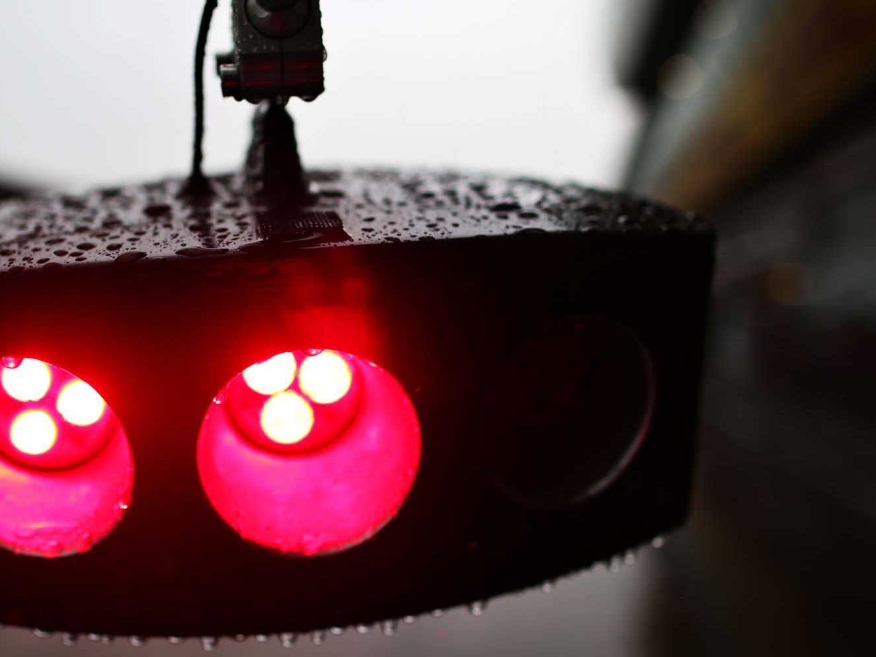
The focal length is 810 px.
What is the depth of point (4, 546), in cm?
22.9
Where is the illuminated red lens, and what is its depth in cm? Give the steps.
Position in the image: (309, 451)
Opposite edges: (201, 478), (415, 425)
Apparent size = sqrt((415 - 201)^2 + (478 - 425)^2) = 220 px
Real size ≈ 6.5 cm
Depth = focal length * real size / apparent size = 810 * 6.5 / 220 = 23.9 cm
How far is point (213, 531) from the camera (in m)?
0.220
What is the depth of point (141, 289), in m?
0.204
